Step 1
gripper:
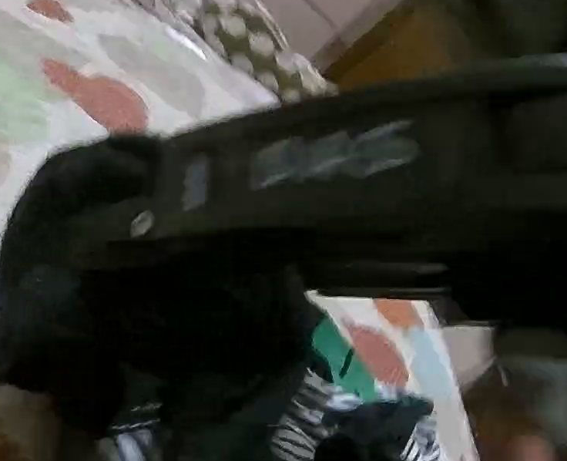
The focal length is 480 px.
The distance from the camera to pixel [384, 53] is 277.5 centimeters.
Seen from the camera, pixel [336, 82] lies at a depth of 284.6 centimeters.
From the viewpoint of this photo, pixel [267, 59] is 72.1 centimeters away.
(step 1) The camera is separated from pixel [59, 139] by 24.3 centimeters.
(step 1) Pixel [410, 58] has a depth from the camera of 281.0 centimeters.
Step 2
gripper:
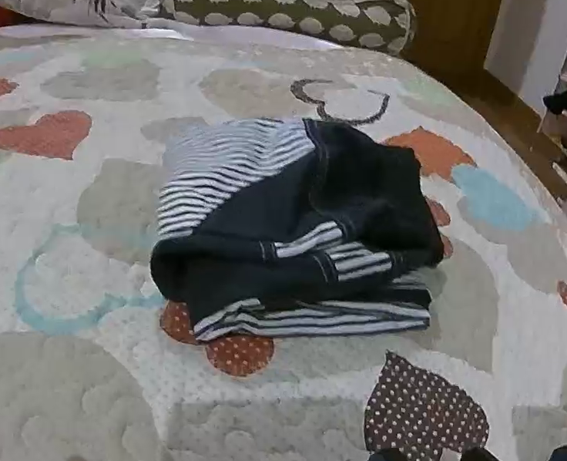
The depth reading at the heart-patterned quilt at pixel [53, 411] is 18.2 centimeters.
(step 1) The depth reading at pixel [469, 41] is 9.2 centimeters.
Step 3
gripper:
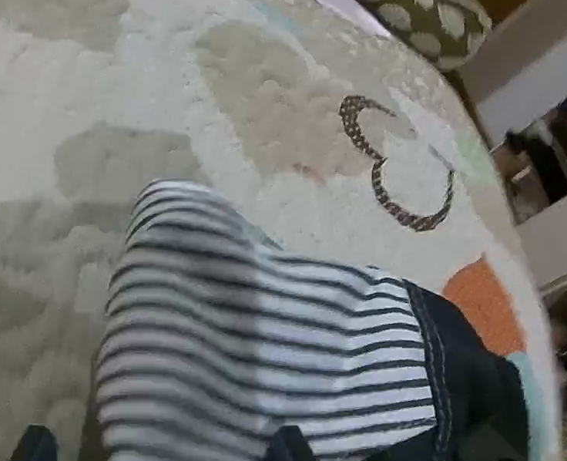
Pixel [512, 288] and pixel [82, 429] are 34.0 centimeters apart.
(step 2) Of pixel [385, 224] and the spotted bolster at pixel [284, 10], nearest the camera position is pixel [385, 224].
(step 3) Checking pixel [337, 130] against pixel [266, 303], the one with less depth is pixel [266, 303].
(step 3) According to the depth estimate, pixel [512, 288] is 35.2 centimeters from the camera.
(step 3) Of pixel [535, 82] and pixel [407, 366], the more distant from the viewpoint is pixel [535, 82].
